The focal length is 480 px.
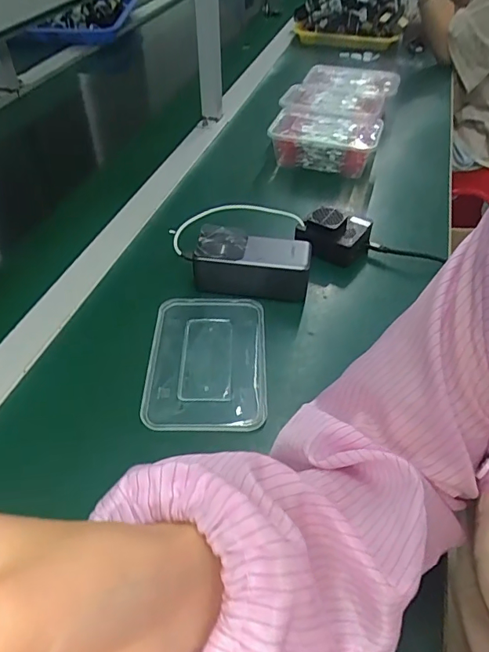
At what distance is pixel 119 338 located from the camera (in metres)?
0.525

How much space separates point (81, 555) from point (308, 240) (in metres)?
0.455

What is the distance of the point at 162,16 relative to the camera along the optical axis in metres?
1.317

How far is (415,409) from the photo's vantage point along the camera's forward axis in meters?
0.287

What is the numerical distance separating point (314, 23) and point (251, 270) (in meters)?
0.956

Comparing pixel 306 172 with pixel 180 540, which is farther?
pixel 306 172

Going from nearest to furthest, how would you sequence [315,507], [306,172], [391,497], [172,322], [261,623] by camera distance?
[261,623] < [315,507] < [391,497] < [172,322] < [306,172]

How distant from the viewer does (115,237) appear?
24.74 inches

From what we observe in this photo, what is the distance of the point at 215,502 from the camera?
180mm

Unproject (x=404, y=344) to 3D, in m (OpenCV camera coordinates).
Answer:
(0.101, 0.012, 0.302)

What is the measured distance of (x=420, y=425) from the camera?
0.286 m

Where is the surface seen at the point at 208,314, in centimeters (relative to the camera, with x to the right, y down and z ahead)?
(-4.0, -1.3, 52.7)

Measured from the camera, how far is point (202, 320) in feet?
1.702

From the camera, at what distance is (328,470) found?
0.945ft

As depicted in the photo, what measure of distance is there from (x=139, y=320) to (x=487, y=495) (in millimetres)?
385

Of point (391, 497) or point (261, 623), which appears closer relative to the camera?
point (261, 623)

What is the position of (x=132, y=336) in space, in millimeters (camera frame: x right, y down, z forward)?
(-124, 12, 532)

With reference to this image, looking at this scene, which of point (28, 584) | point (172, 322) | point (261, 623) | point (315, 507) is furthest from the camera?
point (172, 322)

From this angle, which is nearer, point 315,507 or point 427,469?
point 315,507

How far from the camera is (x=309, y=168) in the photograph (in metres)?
0.744

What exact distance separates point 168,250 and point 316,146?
0.955 feet

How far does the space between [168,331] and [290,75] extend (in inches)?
33.48

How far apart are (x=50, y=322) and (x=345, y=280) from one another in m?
0.338
